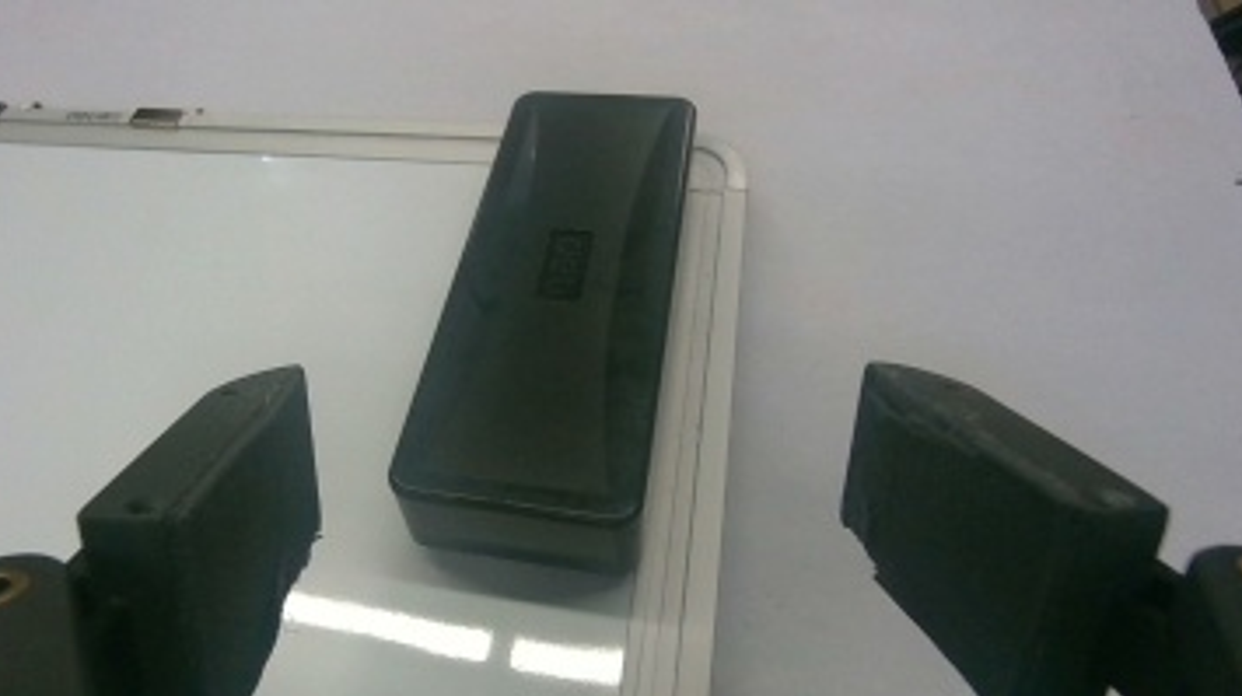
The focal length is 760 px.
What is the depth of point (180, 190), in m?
0.245
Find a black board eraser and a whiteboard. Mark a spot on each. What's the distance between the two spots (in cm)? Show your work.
Black board eraser: pixel (519, 463), depth ≈ 14.8 cm
Whiteboard: pixel (61, 264), depth ≈ 23.4 cm
Offset across the image ≈ 15.4 cm
Depth offset = 23.4 - 14.8 = 8.6 cm
Distance = √(offset across the image² + depth offset²) = √(15.4² + 8.6²) = 17.6 cm
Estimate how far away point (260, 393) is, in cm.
9.2
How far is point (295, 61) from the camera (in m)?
0.291
